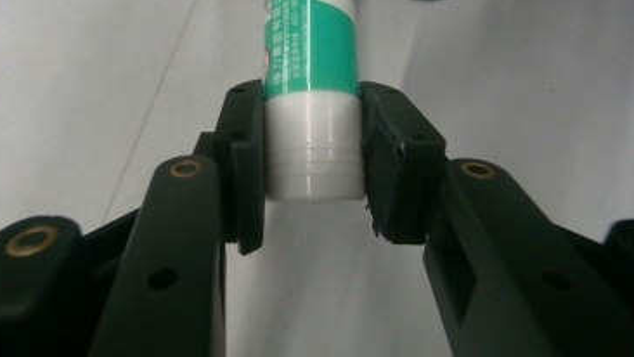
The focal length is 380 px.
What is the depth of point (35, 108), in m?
0.148
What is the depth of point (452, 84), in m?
0.148
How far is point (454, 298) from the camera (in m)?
0.069
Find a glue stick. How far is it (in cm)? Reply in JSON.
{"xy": [312, 87], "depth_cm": 8.2}
